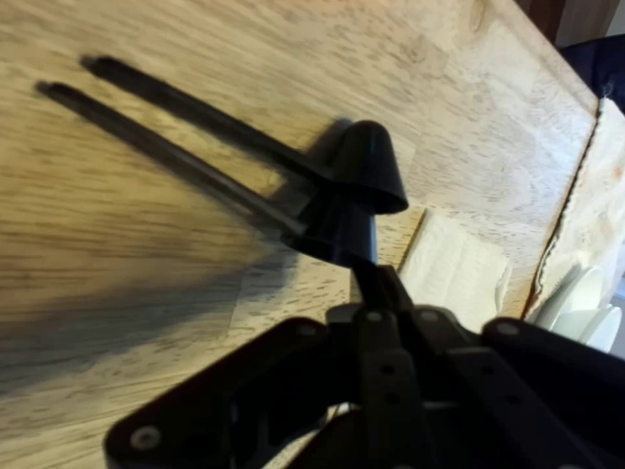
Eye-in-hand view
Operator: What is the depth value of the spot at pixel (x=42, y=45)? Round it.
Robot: 10 centimetres
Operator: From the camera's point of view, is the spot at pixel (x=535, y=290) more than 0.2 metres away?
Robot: yes
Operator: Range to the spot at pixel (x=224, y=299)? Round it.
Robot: 16 centimetres
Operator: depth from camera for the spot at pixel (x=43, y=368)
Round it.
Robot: 12 centimetres
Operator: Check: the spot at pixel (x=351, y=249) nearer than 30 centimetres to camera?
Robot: yes
